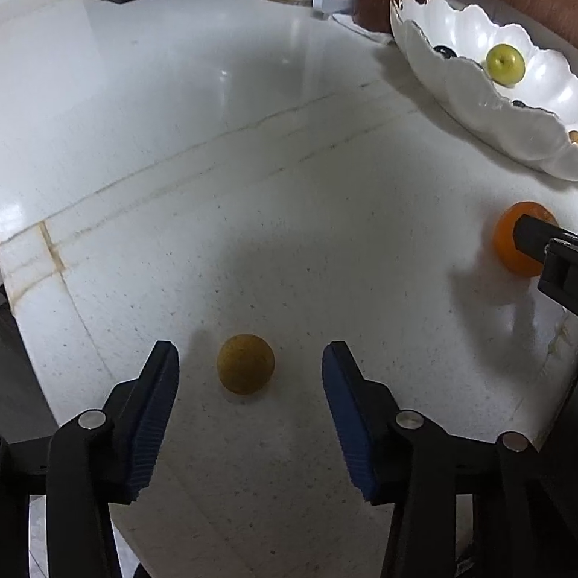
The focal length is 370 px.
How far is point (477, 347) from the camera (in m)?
0.153
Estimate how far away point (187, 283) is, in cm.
17.1
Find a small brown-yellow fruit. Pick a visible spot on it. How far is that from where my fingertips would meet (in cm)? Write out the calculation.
Where the fingertips would meet: pixel (248, 351), depth ~ 13.1 cm
Small brown-yellow fruit: pixel (245, 362), depth ~ 13.2 cm
Forward = object depth - fingertip depth = 13.2 - 13.1 = 0.1 cm
Right of the fingertips ~ -0.1 cm
Down from the fingertips ~ 0.5 cm
Straight-line distance = sqrt(forward**2 + right**2 + down**2) = sqrt(0.1**2 + (-0.1)**2 + 0.5**2) = 0.5 cm
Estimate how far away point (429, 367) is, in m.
0.148
